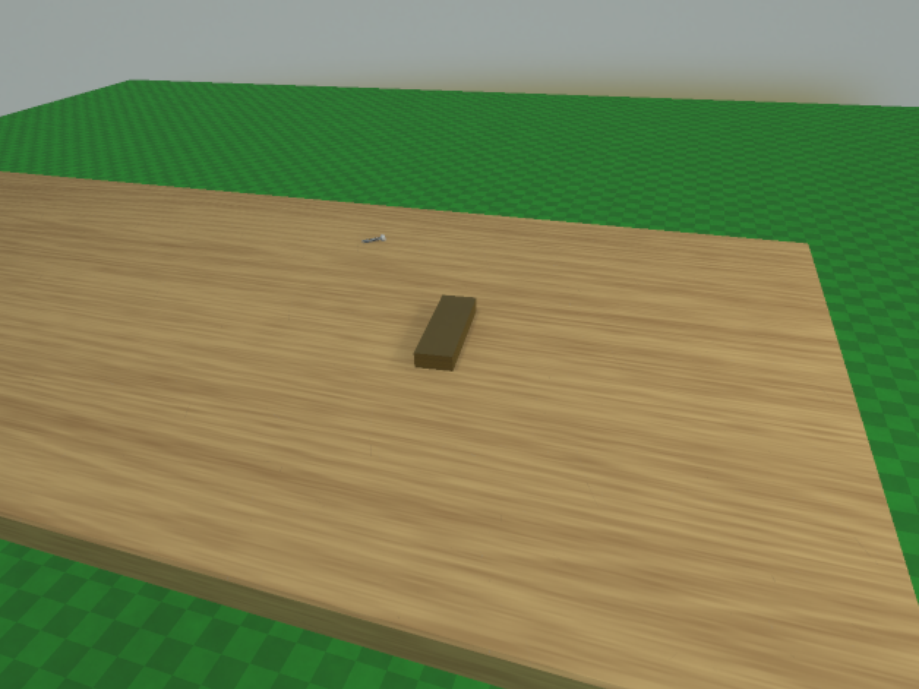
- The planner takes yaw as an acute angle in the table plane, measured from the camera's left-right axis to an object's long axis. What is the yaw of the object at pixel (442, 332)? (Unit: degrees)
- About 78 deg.
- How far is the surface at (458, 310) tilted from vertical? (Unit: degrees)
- About 90 deg.
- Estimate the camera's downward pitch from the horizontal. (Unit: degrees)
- About 33 deg.
